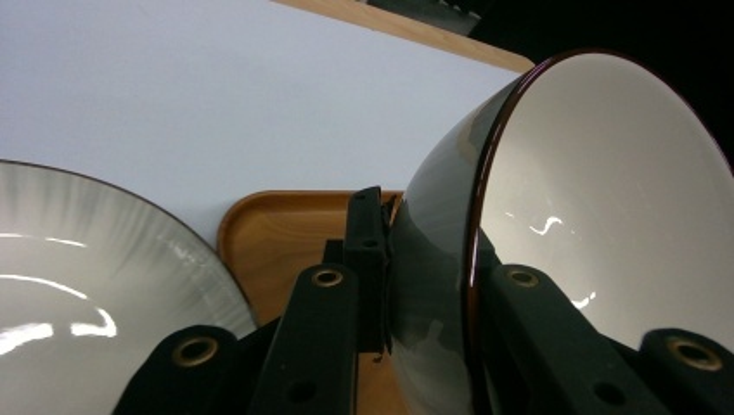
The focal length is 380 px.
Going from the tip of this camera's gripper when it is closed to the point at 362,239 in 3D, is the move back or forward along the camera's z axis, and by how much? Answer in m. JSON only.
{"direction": "back", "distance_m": 0.025}

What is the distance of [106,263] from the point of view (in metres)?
0.149

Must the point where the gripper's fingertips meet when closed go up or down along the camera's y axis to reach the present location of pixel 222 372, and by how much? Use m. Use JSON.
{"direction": "down", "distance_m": 0.017}

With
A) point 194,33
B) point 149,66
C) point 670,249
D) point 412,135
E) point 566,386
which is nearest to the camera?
point 566,386

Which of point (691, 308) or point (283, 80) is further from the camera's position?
point (283, 80)

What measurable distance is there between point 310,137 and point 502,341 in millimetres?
222

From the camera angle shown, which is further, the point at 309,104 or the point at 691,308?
the point at 309,104

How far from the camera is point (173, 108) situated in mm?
225

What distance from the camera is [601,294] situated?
17.5 centimetres

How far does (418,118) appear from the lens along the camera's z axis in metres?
0.347

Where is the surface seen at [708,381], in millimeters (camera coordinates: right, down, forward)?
(48, 25, 53)

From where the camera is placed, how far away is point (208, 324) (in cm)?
14.9

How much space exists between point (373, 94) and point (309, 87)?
0.064 metres

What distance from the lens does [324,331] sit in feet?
0.194

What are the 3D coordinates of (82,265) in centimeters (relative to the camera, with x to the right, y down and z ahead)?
(-11.2, 2.3, 14.6)

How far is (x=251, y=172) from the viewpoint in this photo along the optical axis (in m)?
0.225

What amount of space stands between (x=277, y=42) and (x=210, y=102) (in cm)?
10.4

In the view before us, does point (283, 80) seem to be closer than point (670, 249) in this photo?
No

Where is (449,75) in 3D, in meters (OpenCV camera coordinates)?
(0.095, -0.154, 0.434)

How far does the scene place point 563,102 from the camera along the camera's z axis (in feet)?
0.464

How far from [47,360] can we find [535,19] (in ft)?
4.548

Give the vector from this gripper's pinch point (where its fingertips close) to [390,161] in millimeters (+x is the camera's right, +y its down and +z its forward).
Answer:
(8, -43, 178)

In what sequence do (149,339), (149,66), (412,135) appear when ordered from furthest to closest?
(412,135)
(149,66)
(149,339)

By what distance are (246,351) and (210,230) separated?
141 mm

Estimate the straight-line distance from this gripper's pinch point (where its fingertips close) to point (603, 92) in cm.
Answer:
9.4

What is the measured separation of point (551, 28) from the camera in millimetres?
1120

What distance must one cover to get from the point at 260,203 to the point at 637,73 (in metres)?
0.174
